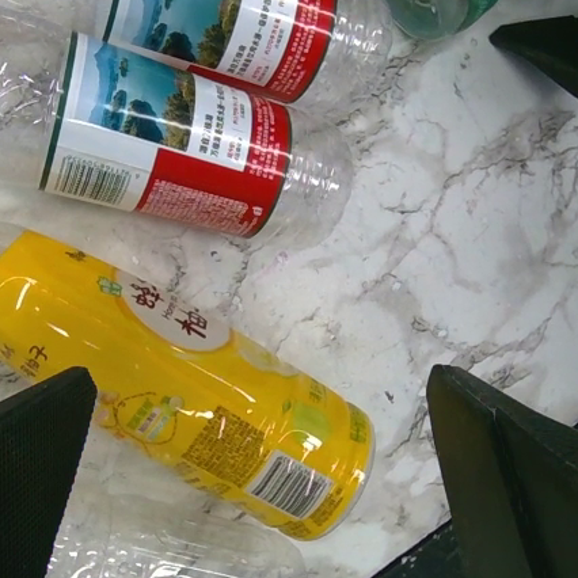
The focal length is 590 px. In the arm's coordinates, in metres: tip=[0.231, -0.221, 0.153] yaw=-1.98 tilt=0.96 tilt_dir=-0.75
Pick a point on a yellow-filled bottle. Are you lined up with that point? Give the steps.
Yellow-filled bottle: at (228, 415)
Where the gripper would land if lowered straight down: (170, 354)
Offset right in the image ≈ 0.022 m
Offset up in the image ≈ -0.024 m
Image right, in the arm's axes = (cos(yaw), sin(yaw)) = (cos(-1.98), sin(-1.98)) = (-0.398, -0.917)
Image up, in the arm's axes = (-sin(yaw), cos(yaw)) = (0.917, -0.398)
Move = offset right × image right + offset up × image up = 0.022 × (-0.398, -0.917) + (-0.024) × (0.917, -0.398) = (-0.031, -0.011) m
Goal = tip + move = (0.231, -0.221) + (-0.031, -0.011) = (0.200, -0.232) m
Distance to move = √((-0.031)² + (-0.011)²) = 0.033 m
Lined up (within 0.02 m)? 0.033 ≥ 0.02, so no
